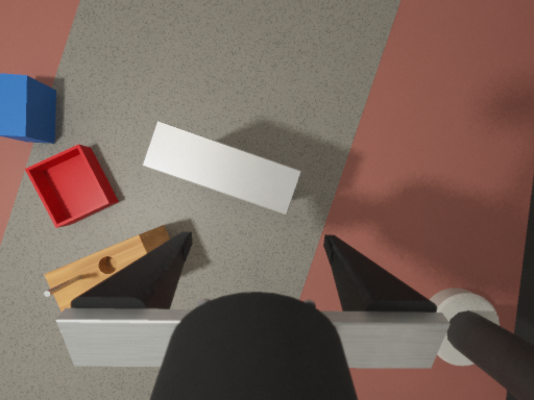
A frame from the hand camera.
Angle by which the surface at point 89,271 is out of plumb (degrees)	90
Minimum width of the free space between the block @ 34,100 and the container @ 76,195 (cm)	2.1
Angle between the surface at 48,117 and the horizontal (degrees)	90
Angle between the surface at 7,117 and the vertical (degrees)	90
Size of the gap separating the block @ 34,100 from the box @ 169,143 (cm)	15.3
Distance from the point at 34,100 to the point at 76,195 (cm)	10.4
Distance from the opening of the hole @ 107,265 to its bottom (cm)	1.3
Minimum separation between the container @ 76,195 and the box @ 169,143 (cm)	8.4
